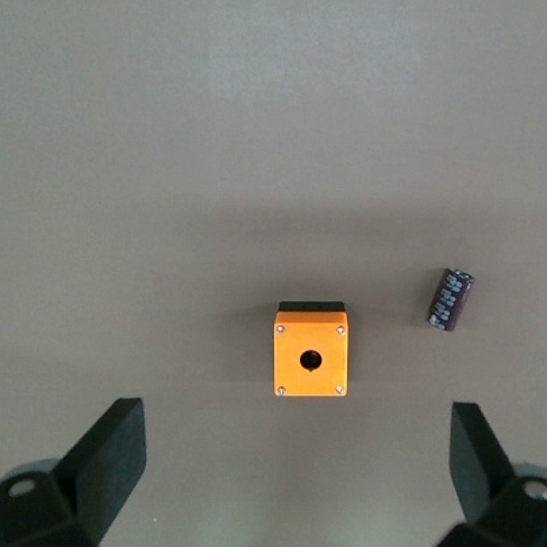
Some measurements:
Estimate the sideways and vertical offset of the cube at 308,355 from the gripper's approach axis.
left: 14 millimeters; down: 114 millimeters

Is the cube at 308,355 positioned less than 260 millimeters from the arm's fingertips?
nope

